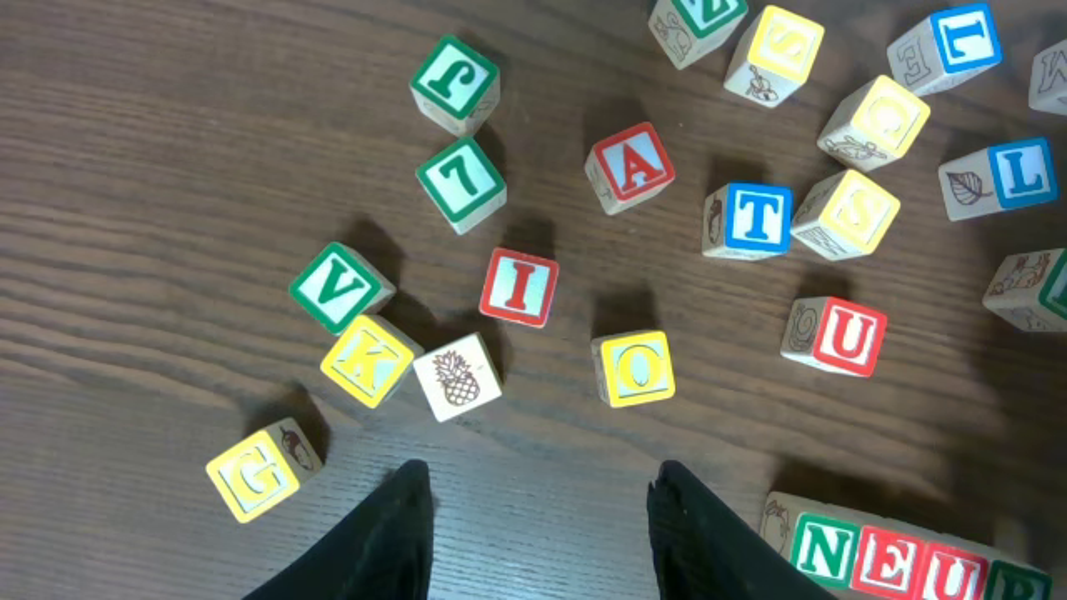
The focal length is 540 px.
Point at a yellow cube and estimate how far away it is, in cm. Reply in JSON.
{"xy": [851, 209], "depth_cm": 24.7}
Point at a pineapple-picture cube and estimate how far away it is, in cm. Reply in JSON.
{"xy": [454, 369], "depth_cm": 23.4}
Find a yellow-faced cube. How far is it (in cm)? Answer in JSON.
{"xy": [631, 355], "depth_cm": 23.9}
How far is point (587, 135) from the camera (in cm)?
27.2
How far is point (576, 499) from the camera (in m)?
0.265
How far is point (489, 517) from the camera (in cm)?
26.2
